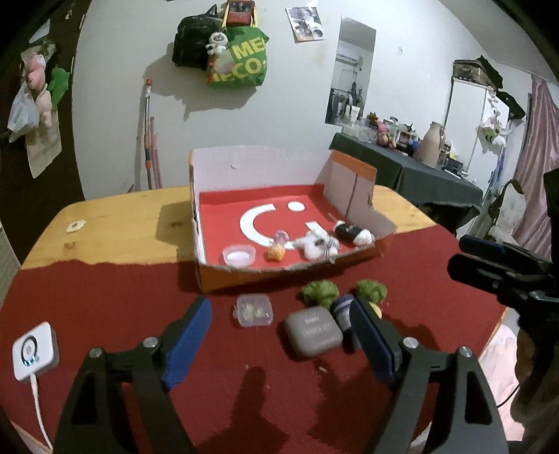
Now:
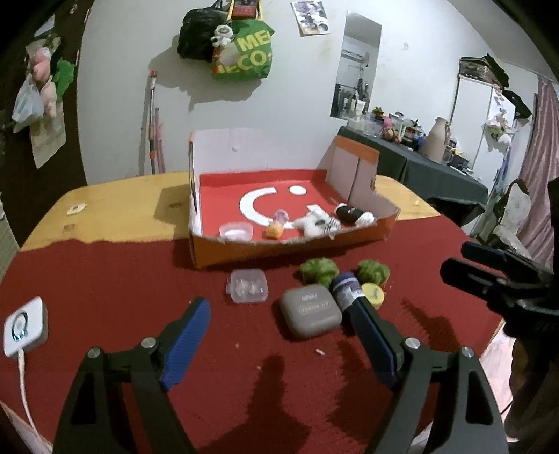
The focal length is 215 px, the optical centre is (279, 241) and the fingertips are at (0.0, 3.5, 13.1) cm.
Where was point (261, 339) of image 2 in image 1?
[268, 360]
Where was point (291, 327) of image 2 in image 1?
[296, 348]
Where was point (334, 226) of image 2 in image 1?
[333, 246]
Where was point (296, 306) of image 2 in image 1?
[300, 328]
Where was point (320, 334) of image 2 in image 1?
[323, 354]
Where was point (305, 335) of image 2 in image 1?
[309, 355]
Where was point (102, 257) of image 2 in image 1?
[106, 280]
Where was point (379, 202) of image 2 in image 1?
[376, 218]
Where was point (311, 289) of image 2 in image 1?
[314, 312]
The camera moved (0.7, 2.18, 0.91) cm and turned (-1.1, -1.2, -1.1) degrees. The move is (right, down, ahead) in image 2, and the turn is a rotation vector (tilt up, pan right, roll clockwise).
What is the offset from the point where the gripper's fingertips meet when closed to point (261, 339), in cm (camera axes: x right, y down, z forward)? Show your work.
Match in image 1: (268, 360)
Lens distortion: too large to triangulate
Depth ≈ 16.6 cm
Right of the camera ≈ -1.5 cm
Down from the camera ≈ 8.2 cm
Offset = (right, down, depth) - fingertips = (-1.5, 8.2, 16.6) - (0.0, 3.5, 13.1) = (-1.5, 4.7, 3.5) cm
Is that point where the fingertips would close? no
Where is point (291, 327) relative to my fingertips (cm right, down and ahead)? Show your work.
Match in image 1: (296, 348)
Lens distortion: too large to triangulate
Depth ≈ 16.5 cm
Right of the camera ≈ 1.0 cm
Down from the camera ≈ 7.0 cm
Offset = (right, down, depth) - fingertips = (1.0, 7.0, 16.5) - (0.0, 3.5, 13.1) = (1.0, 3.5, 3.4) cm
Is that point where the fingertips would close? no
